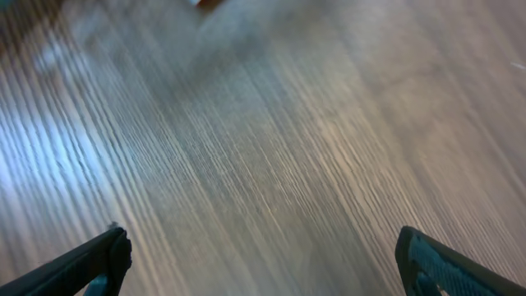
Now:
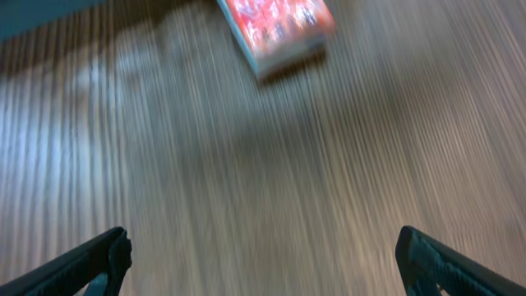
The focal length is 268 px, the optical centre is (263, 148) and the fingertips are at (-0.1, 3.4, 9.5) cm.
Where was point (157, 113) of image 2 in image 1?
[122, 64]
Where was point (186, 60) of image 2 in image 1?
[129, 10]
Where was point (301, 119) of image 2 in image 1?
[245, 33]
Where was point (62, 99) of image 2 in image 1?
[37, 79]
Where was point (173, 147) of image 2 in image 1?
[145, 88]
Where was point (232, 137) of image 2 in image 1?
[190, 63]
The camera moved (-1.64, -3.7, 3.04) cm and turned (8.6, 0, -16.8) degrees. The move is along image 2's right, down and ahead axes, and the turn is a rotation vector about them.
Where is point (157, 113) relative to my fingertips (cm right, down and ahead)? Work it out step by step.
Same point in image 1: (122, 64)
Lens distortion: small
Corrected for the turn = (122, 64) rotated by (-8.6, 0, 16.8) degrees = (152, 71)
Shift in y = 71 - 113 = -42 px
Pixels from centre = 71 - 148 = -77 px
Depth = (focal length * move down - pixels from centre * move ahead) / shift = (268 * (-3.7) - (-77) * 3.04) / (-42) = (-991.6 - (-234.08)) / (-42) = -757.52 / (-42) = 18.0 cm
Right of the camera = (x - centre x) * depth / focal length = (157 - 263) * 18.0 / 268 = -7.1 cm
Down from the camera = (y - centre y) * depth / focal length = (113 - 148) * 18.0 / 268 = -2.4 cm
From the fingertips = (right, down, depth) - fingertips = (-7.1, -2.4, 18.0) - (-0.1, 3.4, 9.5) = (-7.0, -5.8, 8.5) cm
Between the fingers? no
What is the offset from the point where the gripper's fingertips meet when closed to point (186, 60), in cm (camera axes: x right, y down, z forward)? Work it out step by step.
Same point in image 1: (129, 10)
Lens distortion: small, but the parallax is too slight for a reliable depth
Estimated depth ~ 17.9 cm
Right of the camera = (x - centre x) * depth / focal length = (186 - 263) * 17.9 / 268 = -5.1 cm
Down from the camera = (y - centre y) * depth / focal length = (60 - 148) * 17.9 / 268 = -5.9 cm
From the fingertips = (right, down, depth) - fingertips = (-5.1, -5.9, 17.9) - (-0.1, 3.4, 9.5) = (-5.0, -9.3, 8.4) cm
Between the fingers? no
